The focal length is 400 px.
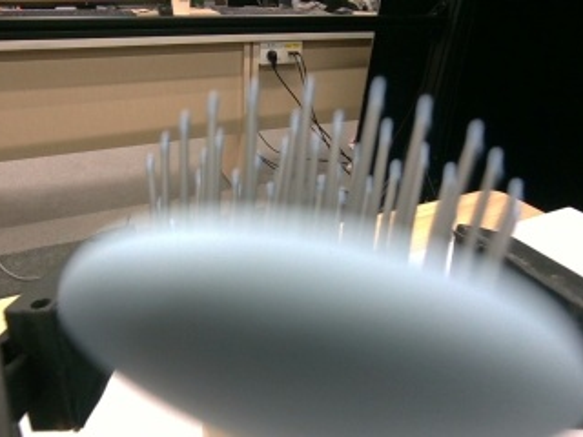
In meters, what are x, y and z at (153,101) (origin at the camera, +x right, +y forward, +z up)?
(-0.522, 1.461, 0.445)

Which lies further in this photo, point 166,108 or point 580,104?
point 166,108

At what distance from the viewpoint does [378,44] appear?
4.094 ft

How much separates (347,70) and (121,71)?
0.909 meters

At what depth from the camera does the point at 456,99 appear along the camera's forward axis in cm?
127.6

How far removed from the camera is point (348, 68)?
5.571 ft

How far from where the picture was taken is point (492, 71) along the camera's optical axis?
115.9cm

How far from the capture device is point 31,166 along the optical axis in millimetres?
2043

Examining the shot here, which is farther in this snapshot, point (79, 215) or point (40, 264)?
point (79, 215)

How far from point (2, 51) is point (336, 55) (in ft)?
3.901

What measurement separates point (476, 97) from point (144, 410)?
1270 mm

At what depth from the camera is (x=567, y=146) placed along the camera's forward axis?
104.3 cm

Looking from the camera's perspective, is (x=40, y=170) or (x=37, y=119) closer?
(x=37, y=119)

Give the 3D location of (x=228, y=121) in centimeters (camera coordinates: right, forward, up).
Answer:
(-26.7, 165.3, 41.1)

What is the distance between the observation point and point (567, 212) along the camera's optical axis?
0.497 m

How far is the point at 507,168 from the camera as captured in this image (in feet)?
3.898

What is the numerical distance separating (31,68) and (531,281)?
5.034 feet
